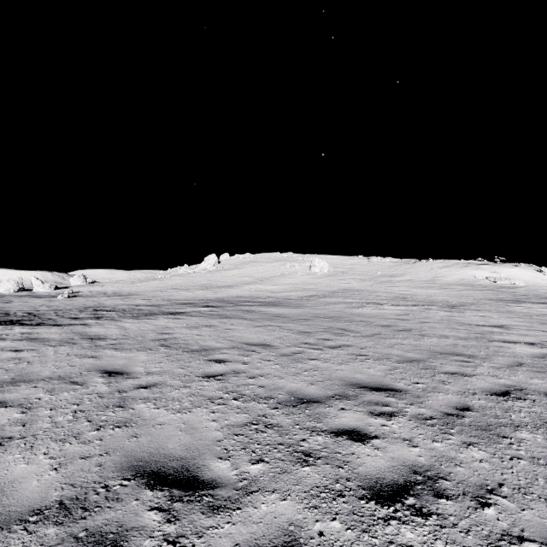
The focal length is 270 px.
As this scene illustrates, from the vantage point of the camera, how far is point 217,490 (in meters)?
2.81

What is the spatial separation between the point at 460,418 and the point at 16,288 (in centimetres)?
5057

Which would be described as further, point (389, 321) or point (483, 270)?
point (483, 270)

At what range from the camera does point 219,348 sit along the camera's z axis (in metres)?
8.30

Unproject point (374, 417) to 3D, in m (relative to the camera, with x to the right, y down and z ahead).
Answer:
(1.61, 2.28, 4.34)

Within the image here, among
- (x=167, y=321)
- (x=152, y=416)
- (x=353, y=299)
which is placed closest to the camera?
(x=152, y=416)

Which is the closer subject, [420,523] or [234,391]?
[420,523]

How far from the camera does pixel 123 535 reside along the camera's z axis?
2301 millimetres

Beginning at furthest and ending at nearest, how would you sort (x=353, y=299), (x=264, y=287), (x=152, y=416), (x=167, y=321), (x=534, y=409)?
(x=264, y=287) → (x=353, y=299) → (x=167, y=321) → (x=534, y=409) → (x=152, y=416)

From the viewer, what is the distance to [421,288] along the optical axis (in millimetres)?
28469

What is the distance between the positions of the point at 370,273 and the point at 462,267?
11798 mm

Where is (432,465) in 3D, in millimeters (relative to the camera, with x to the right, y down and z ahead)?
(1876, 2270, 3236)

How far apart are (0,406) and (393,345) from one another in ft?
31.2

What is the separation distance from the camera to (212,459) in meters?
3.28

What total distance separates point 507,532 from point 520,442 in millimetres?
1881

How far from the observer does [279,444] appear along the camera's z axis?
3.59 metres

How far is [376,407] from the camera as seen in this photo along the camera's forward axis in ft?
15.4

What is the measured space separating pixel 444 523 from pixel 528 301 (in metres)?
25.9

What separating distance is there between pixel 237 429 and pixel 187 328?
791 centimetres

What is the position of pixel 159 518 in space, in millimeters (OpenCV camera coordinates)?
(-1030, 2210, 2469)

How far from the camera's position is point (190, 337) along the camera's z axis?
9.75 metres

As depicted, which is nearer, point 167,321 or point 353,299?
point 167,321

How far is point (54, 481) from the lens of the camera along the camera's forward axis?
114 inches
